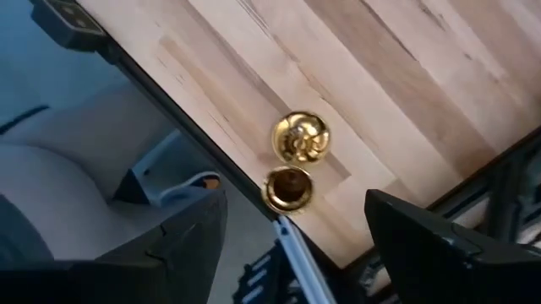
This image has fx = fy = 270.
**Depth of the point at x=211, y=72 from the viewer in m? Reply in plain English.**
Roughly 0.317 metres.

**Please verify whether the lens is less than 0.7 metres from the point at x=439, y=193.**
Yes.

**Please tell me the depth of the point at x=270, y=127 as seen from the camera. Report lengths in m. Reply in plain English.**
Roughly 0.323 metres from the viewpoint.

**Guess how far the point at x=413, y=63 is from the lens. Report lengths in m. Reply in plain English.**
Looks like 0.286 metres.

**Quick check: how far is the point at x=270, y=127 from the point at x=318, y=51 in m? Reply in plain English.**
approx 0.100 metres

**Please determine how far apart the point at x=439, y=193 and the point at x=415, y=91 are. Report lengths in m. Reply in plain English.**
Estimated: 0.122 metres.

